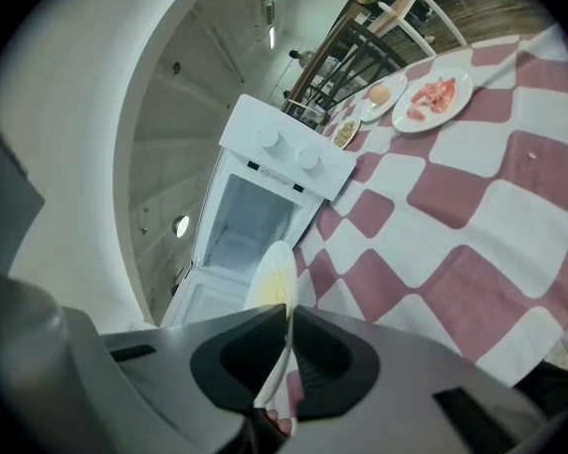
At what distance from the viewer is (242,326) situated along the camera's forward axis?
0.224 feet

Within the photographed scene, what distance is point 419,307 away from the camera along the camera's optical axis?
9.6cm

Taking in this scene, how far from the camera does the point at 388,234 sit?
160mm

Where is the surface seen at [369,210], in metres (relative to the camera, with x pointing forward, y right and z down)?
(0.204, 0.127, -0.025)

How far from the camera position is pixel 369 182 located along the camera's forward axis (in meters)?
0.221

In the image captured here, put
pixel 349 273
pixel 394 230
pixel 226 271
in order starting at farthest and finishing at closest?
1. pixel 226 271
2. pixel 349 273
3. pixel 394 230

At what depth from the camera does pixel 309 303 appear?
254 mm

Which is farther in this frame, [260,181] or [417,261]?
[260,181]

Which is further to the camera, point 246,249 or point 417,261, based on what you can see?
point 246,249

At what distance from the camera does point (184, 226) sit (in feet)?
9.390

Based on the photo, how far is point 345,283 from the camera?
7.70 inches

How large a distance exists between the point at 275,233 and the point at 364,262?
12.22 inches

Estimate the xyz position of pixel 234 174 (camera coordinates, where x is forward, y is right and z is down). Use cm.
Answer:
(28.2, -9.8, -10.2)

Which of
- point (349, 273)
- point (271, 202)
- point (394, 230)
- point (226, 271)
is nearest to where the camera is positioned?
point (394, 230)

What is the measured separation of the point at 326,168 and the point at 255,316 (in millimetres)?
250

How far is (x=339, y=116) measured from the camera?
1.553ft

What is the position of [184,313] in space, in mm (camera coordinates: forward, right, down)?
(274, -220, 187)

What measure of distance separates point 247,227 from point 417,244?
1.882 feet

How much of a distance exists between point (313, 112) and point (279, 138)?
54.7 centimetres

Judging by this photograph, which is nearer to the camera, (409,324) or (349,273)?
(409,324)

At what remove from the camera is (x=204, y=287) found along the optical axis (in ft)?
1.171

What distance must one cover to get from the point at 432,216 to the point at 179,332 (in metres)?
0.215

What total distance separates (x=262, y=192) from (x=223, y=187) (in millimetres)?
271
